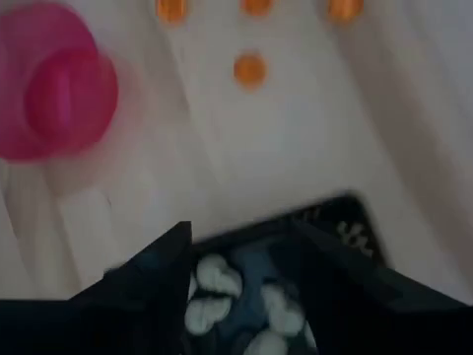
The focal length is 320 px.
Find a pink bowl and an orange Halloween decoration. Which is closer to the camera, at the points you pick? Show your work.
Pink bowl: at (40, 84), depth ≈ 27.3 cm
Orange Halloween decoration: at (250, 69), depth ≈ 23.3 cm
Comparison: 23.3 < 27.3
Closer: orange Halloween decoration
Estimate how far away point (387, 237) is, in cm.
20.6
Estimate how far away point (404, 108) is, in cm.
20.7
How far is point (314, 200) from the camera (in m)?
0.218
